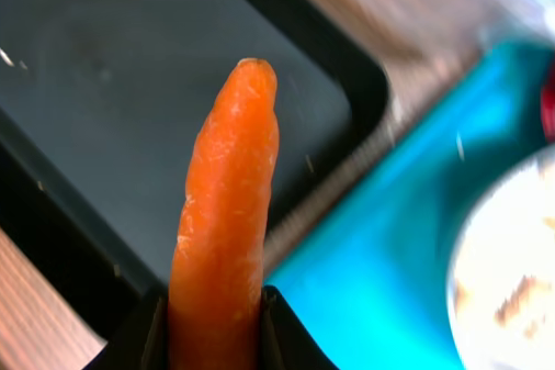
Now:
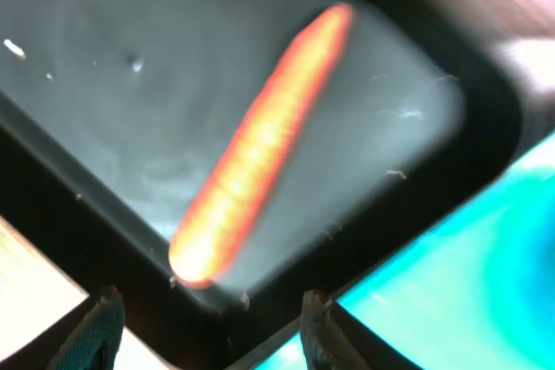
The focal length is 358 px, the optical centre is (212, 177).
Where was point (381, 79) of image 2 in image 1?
[293, 81]
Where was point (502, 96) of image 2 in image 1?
[382, 94]
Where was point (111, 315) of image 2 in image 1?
on the gripper
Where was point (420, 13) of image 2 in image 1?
[317, 32]
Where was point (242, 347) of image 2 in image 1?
hidden
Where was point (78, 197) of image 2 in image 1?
[40, 188]
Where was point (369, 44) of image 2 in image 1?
[282, 54]
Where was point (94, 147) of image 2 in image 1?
[60, 139]
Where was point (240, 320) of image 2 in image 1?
hidden
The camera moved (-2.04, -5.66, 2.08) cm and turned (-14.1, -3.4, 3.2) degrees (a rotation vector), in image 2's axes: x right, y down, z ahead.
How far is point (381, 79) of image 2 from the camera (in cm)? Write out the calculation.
Same point in image 1: (293, 81)
Lens distortion: small
With the camera's turn undone = (293, 81) rotated by (14.1, 3.4, -3.2) degrees = (317, -31)
Shift in y = -31 - 79 = -110 px
Pixels from centre = -31 - 177 = -208 px
Depth = (focal length * move down - pixels from centre * move ahead) / shift = (358 * (-5.66) - (-208) * 2.08) / (-110) = (-2026.28 - (-432.64)) / (-110) = -1593.64 / (-110) = 14.5 cm
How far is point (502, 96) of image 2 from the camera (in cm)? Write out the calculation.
Same point in image 1: (382, 94)
Lens distortion: small
With the camera's turn undone = (382, 94) rotated by (14.1, 3.4, -3.2) degrees = (420, -23)
Shift in y = -23 - 96 = -119 px
Pixels from centre = -23 - 177 = -200 px
Depth = (focal length * move down - pixels from centre * move ahead) / shift = (358 * (-5.66) - (-200) * 2.08) / (-119) = (-2026.28 - (-416)) / (-119) = -1610.28 / (-119) = 13.5 cm
